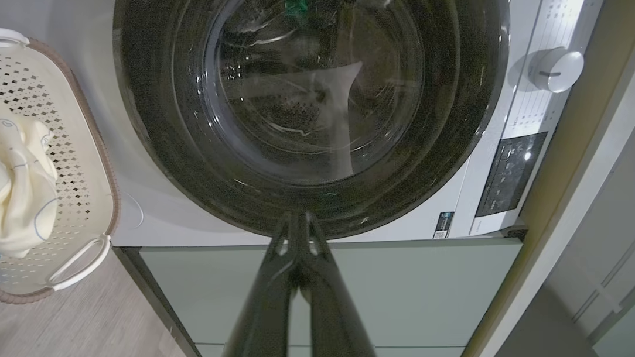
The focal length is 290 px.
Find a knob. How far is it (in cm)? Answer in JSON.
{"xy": [561, 62], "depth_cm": 33.1}
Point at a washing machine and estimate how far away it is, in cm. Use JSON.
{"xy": [348, 96], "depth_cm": 42.6}
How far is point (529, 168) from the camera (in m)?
0.438
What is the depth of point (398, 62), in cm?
39.2
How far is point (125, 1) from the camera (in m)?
0.323
